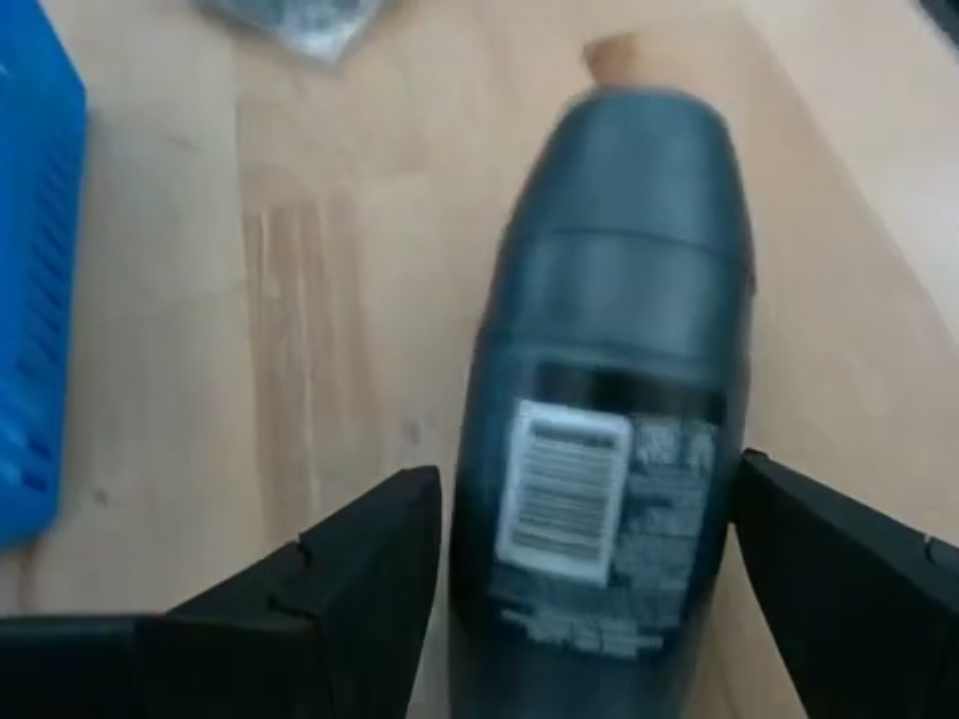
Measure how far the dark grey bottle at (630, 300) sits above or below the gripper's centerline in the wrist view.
1.3 inches up
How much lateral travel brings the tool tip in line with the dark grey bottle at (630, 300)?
0.2 inches right
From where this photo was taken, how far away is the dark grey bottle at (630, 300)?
3.6 inches
